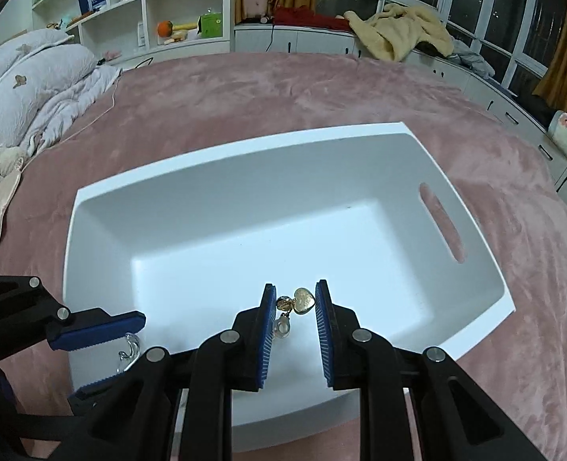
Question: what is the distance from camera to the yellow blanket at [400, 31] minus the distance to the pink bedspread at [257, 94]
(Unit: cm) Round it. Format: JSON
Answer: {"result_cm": 61}

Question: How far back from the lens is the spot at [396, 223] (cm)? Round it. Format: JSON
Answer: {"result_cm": 24}

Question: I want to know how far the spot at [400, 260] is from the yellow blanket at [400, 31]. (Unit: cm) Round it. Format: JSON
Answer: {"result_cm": 175}

